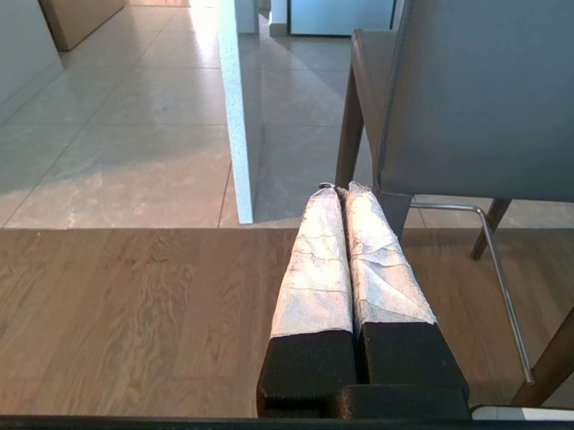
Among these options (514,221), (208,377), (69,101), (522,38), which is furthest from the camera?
(69,101)

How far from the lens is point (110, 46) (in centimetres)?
221.7

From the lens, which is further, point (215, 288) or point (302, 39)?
point (302, 39)

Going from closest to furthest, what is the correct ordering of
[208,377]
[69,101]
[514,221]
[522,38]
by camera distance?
[522,38] < [208,377] < [514,221] < [69,101]

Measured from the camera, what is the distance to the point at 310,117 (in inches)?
63.38

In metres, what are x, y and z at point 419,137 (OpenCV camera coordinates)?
(0.123, -0.071, 0.353)

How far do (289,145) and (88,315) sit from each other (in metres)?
0.869

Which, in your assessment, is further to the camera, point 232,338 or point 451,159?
point 232,338

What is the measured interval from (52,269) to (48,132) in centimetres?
74.3

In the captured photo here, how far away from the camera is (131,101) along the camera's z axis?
170.7 centimetres

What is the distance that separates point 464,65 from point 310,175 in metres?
1.009

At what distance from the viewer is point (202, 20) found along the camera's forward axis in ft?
8.430

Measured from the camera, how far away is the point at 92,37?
7.555 feet

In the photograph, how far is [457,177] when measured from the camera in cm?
37.9

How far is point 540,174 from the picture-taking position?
14.42 inches

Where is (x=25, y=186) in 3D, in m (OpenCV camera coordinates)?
(-0.829, -0.090, 1.268)

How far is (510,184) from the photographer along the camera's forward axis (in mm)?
379

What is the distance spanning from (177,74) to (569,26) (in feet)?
6.199

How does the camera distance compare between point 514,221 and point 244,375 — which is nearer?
point 244,375

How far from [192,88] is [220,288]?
1.177 meters

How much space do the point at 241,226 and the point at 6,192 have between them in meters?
0.757

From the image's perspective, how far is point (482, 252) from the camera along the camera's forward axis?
39.69 inches

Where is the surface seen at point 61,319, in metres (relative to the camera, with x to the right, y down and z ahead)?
(-0.510, 0.238, 0.899)
